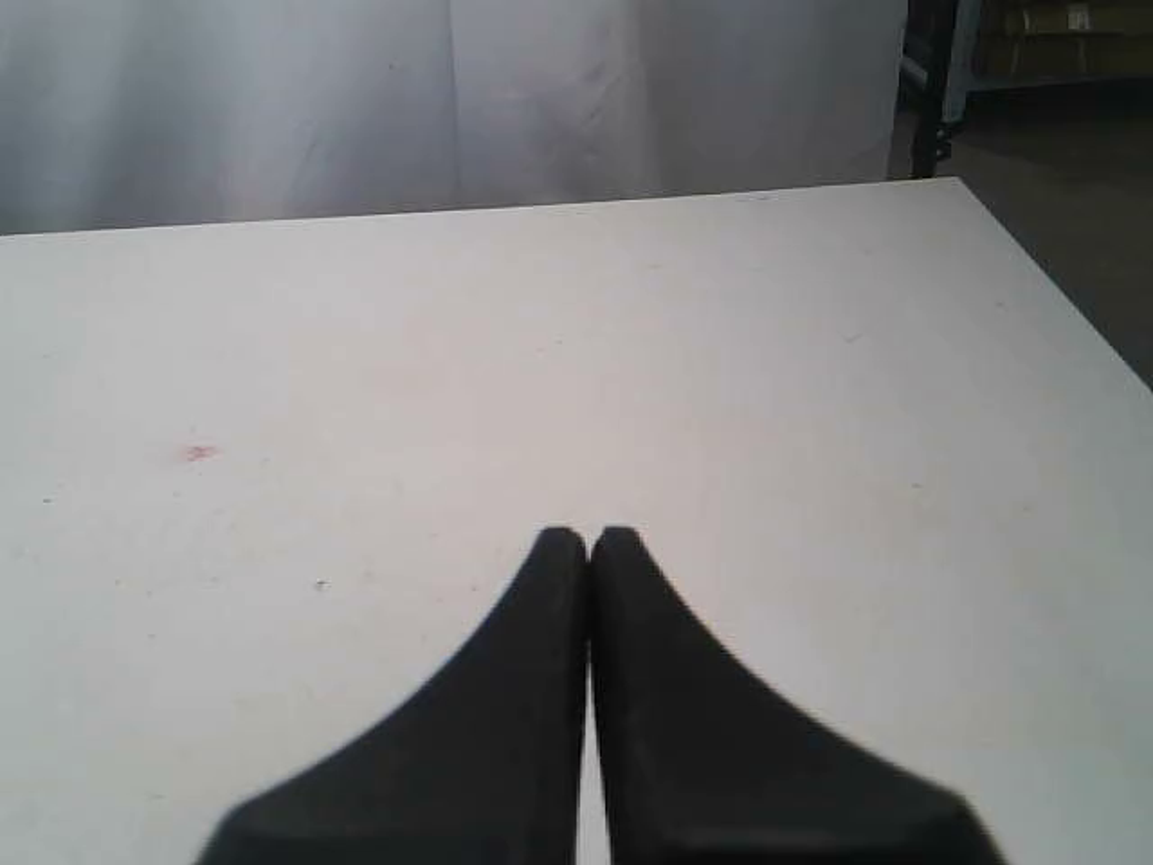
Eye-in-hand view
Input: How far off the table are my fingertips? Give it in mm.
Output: The drop is 171 mm.
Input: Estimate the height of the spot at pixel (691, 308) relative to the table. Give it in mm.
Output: Its height is 0 mm.
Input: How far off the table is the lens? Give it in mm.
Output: The camera is at 268 mm.
